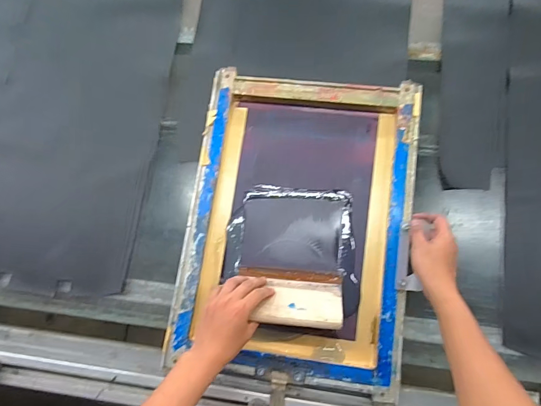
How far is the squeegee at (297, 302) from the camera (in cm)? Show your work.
Edge pixels: (239, 275), (341, 285)
Physical size ≈ 17.1 cm
Size in pixels = √((341 − 239)² + (285 − 275)²) = 102 px
Focal length ≈ 360 px
Depth = focal length × physical size ÷ size in pixels = 360 × 17.1 ÷ 102 = 60.4 cm
